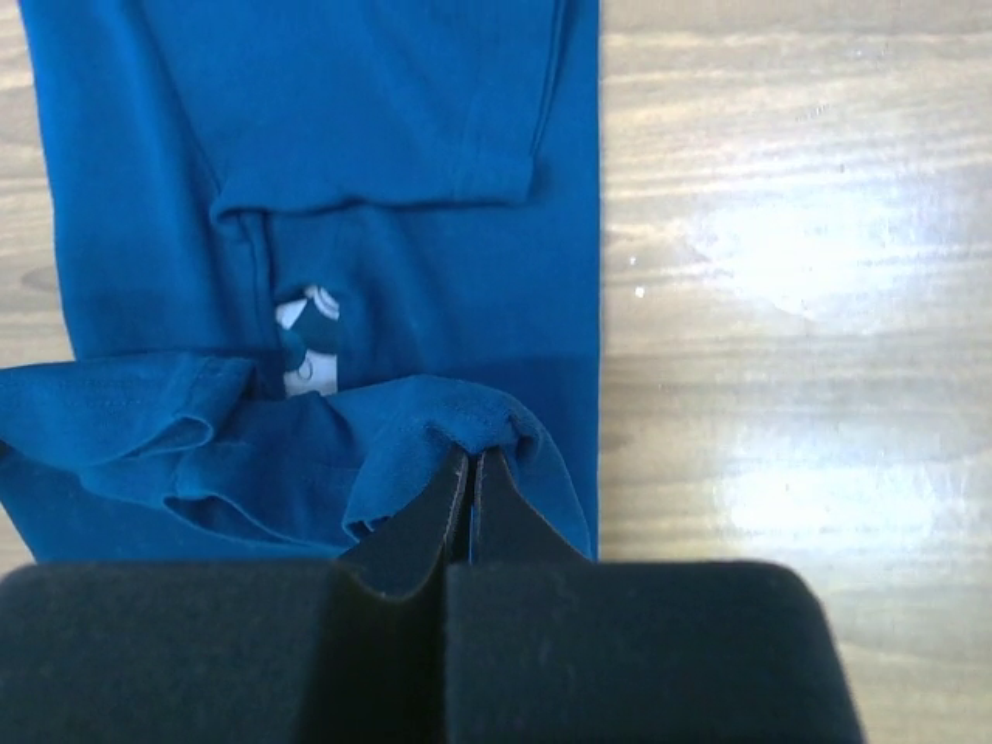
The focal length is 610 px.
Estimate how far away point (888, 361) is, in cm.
19.8
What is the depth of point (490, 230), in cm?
21.6
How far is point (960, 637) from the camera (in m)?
0.207
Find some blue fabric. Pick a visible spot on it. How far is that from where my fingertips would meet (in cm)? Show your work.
Where the fingertips would meet: pixel (475, 456), depth: about 14.9 cm
Blue fabric: pixel (391, 155), depth: about 20.6 cm
Forward = object depth - fingertip depth = 20.6 - 14.9 = 5.7 cm
Right of the fingertips: about -3.1 cm
Down from the fingertips: about -9.4 cm
Straight-line distance = sqrt(forward^2 + right^2 + down^2) = sqrt(5.7^2 + (-3.1)^2 + (-9.4)^2) = 11.4 cm
